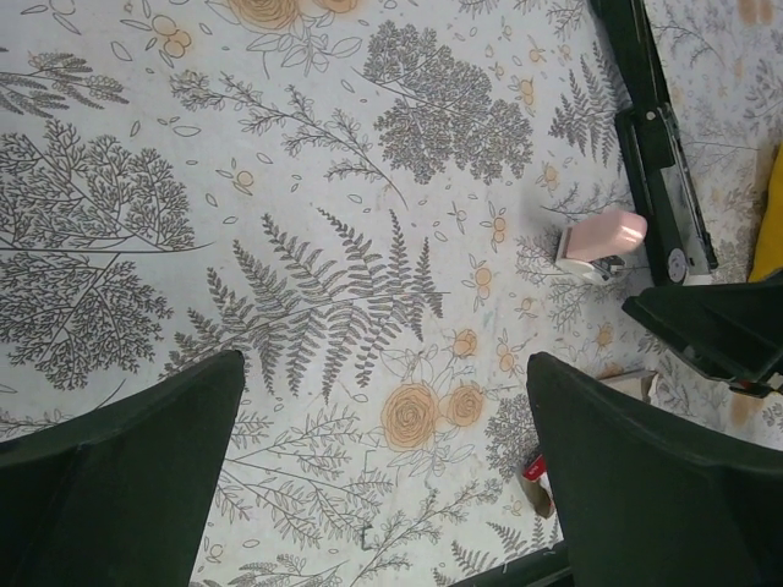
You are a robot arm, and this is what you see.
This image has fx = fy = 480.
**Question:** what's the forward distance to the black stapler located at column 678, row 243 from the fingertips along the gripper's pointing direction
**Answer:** Around 19.8 centimetres to go.

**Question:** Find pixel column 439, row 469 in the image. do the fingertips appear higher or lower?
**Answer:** The fingertips are higher in the image.

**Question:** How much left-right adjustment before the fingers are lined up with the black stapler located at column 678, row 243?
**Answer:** Maybe 23.5 centimetres to the right.

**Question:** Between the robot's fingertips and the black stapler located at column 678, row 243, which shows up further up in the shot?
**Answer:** The black stapler located at column 678, row 243 is further up in the shot.

